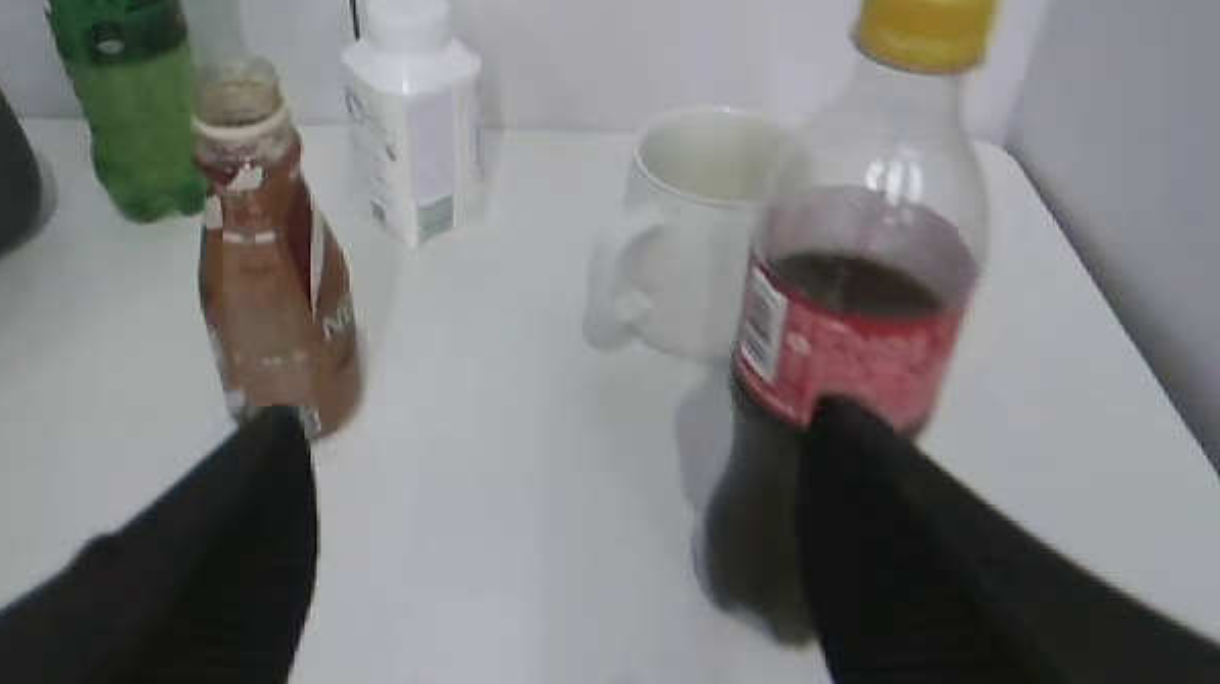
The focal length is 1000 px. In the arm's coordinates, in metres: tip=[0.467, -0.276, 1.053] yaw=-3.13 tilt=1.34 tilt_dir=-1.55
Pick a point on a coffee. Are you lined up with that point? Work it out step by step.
Coffee: at (278, 290)
Going straight down, the gripper lands: below the picture
Gap right in the picture ≈ -0.100 m
Gap up in the picture ≈ 0.194 m
Picture right, in the arm's axes = (cos(yaw), sin(yaw)) = (cos(-3.13), sin(-3.13)) = (-1.000, -0.012)
Picture up, in the arm's axes = (-sin(yaw), cos(yaw)) = (0.012, -1.000)
Move = gap right × picture right + gap up × picture up = -0.100 × (-1.000, -0.012) + 0.194 × (0.012, -1.000) = (0.102, -0.193) m
Goal = tip + move = (0.467, -0.276) + (0.102, -0.193) = (0.569, -0.469) m
Length of the move = √(0.102² + (-0.193)²) = 0.218 m
Lined up (within 0.02 m)? 0.218 ≥ 0.02, so no
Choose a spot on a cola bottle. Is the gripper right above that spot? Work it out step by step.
Cola bottle: at (861, 299)
Going straight down, the gripper lands: below the picture
Gap right in the picture ≈ 0.076 m
Gap up in the picture ≈ 0.116 m
Picture right, in the arm's axes = (cos(yaw), sin(yaw)) = (cos(-3.13), sin(-3.13)) = (-1.000, -0.012)
Picture up, in the arm's axes = (-sin(yaw), cos(yaw)) = (0.012, -1.000)
Move = gap right × picture right + gap up × picture up = 0.076 × (-1.000, -0.012) + 0.116 × (0.012, -1.000) = (-0.075, -0.117) m
Goal = tip + move = (0.467, -0.276) + (-0.075, -0.117) = (0.392, -0.393) m
Length of the move = √((-0.075)² + (-0.117)²) = 0.139 m
Lined up (within 0.02 m)? 0.139 ≥ 0.02, so no
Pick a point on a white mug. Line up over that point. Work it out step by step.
White mug: at (699, 229)
Going straight down, the gripper lands: below the picture
Gap right in the picture ≈ 0.055 m
Gap up in the picture ≈ 0.246 m
Picture right, in the arm's axes = (cos(yaw), sin(yaw)) = (cos(-3.13), sin(-3.13)) = (-1.000, -0.012)
Picture up, in the arm's axes = (-sin(yaw), cos(yaw)) = (0.012, -1.000)
Move = gap right × picture right + gap up × picture up = 0.055 × (-1.000, -0.012) + 0.246 × (0.012, -1.000) = (-0.052, -0.247) m
Goal = tip + move = (0.467, -0.276) + (-0.052, -0.247) = (0.415, -0.523) m
Length of the move = √((-0.052)² + (-0.247)²) = 0.252 m
Lined up before the move (within 0.02 m)? 0.252 ≥ 0.02, so no
